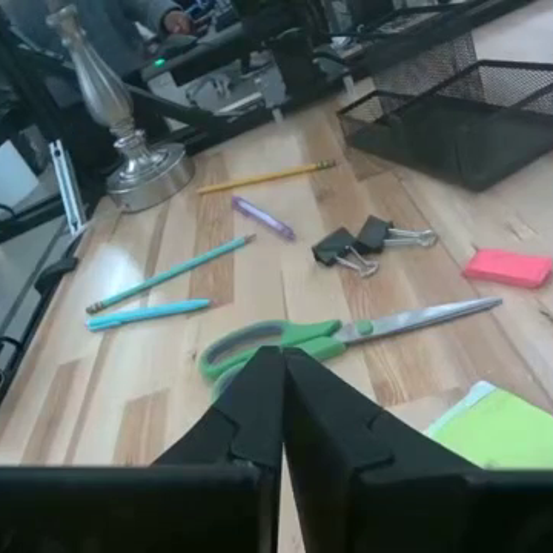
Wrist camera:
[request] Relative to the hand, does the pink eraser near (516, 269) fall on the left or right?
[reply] Right
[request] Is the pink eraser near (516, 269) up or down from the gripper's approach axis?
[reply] Down
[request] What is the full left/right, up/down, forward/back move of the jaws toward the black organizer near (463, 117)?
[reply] 0.196 m right, then 0.036 m up, then 0.370 m forward
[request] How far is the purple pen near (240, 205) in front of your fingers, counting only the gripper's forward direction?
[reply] About 0.440 m
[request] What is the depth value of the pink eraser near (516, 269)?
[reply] About 0.300 m
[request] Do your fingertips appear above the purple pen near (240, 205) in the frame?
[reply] No
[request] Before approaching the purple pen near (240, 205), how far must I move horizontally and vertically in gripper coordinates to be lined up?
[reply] 0.002 m left, then 0.059 m down
